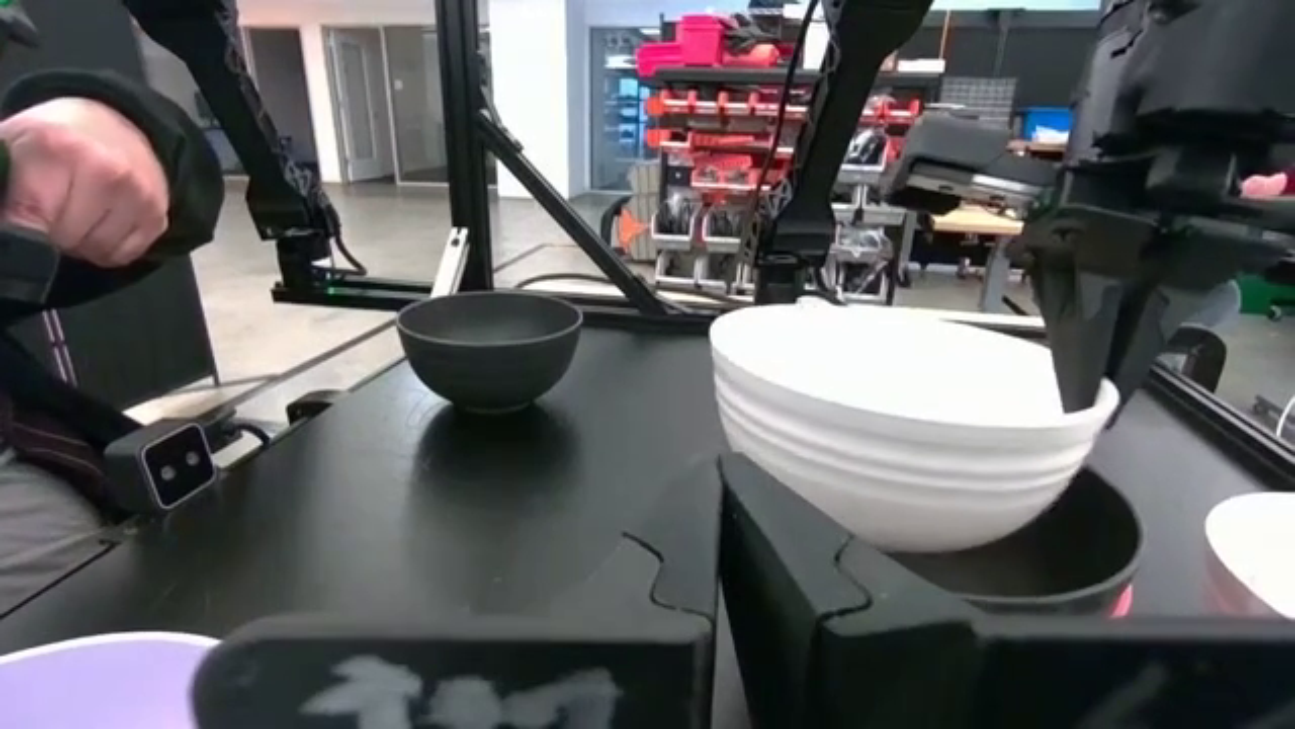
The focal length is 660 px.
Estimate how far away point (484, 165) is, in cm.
71.8
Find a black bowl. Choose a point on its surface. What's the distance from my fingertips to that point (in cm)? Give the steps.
Where the fingertips would meet: pixel (713, 477), depth ≈ 10.9 cm
Black bowl: pixel (492, 367), depth ≈ 47.4 cm
Ahead = object depth - fingertip depth = 47.4 - 10.9 = 36.5 cm
Right of the fingertips ≈ -12.5 cm
Down from the fingertips ≈ -1.8 cm
Distance = √(ahead² + right² + down²) = √(36.5² + (-12.5)² + (-1.8)²) = 38.6 cm
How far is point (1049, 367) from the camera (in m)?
0.27
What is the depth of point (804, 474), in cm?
22.2
